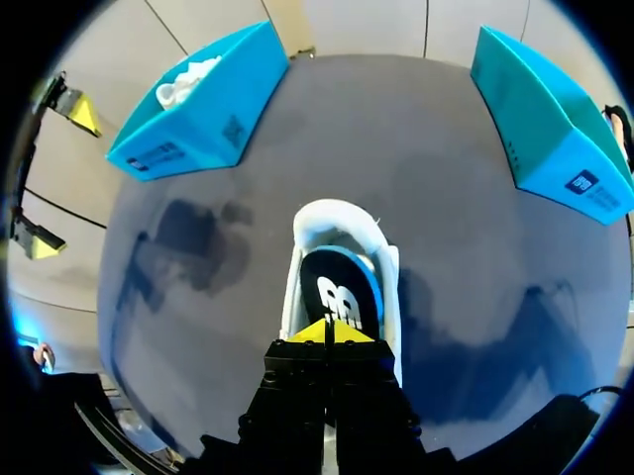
<question>What's the camera depth reading for the insole at (337, 289)? (Unit: metres) Roughly is fine. Answer in a sentence.</question>
<answer>The insole at (337, 289) has a depth from the camera of 0.12 metres.</answer>
<question>Report the depth difference of the spot at pixel (233, 220) with respect to the spot at pixel (325, 251). (Unit: metres) Roughly is fine. Answer in a sentence.</question>
<answer>Along the depth axis, the spot at pixel (233, 220) lies beyond the spot at pixel (325, 251) by 0.14 metres.</answer>
<question>How far off is the spot at pixel (369, 86) from whoever took this picture? (Unit: metres) Roughly is fine. Answer in a sentence.</question>
<answer>From the viewpoint of this photo, the spot at pixel (369, 86) is 0.28 metres away.</answer>
